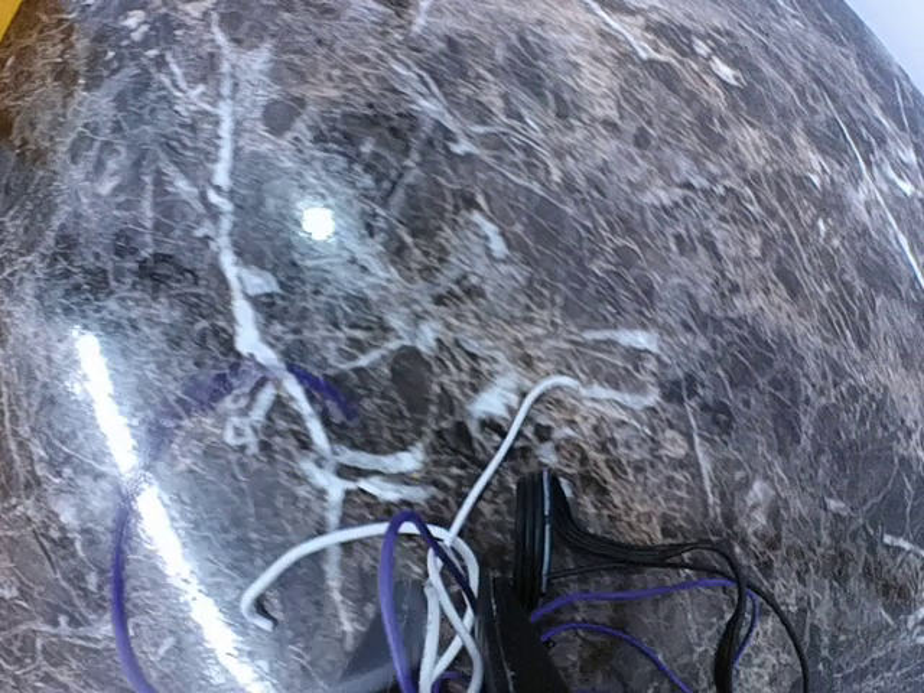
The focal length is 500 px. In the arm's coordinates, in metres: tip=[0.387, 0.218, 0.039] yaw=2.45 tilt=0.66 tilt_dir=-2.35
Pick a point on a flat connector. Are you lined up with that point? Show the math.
Flat connector: pixel (536, 534)
Spot straight below the gripper: (444, 574)
Error right in the image ≈ 0.024 m
Error up in the image ≈ 0.009 m
Image right, in the arm's axes = (cos(yaw), sin(yaw)) = (cos(2.45), sin(2.45)) = (-0.770, 0.638)
Image up, in the arm's axes = (-sin(yaw), cos(yaw)) = (-0.638, -0.770)
Move = error right · image right + error up · image up = 0.024 · (-0.770, 0.638) + 0.009 · (-0.638, -0.770) = (-0.024, 0.008) m
Target = tip + move = (0.387, 0.218) + (-0.024, 0.008) = (0.363, 0.226) m
Length of the move = √((-0.024)² + 0.008²) = 0.025 m
Lined up (within 0.02 m)? 0.025 ≥ 0.02, so no
